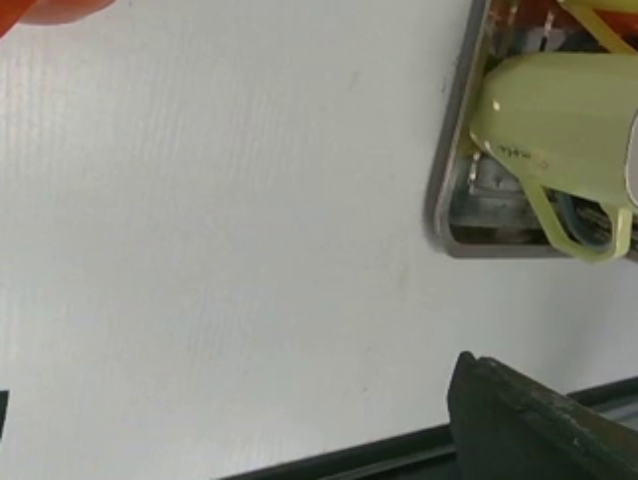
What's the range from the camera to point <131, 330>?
35.6 centimetres
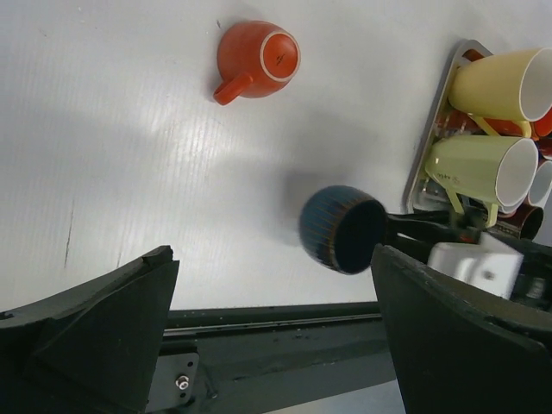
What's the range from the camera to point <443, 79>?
45.0 centimetres
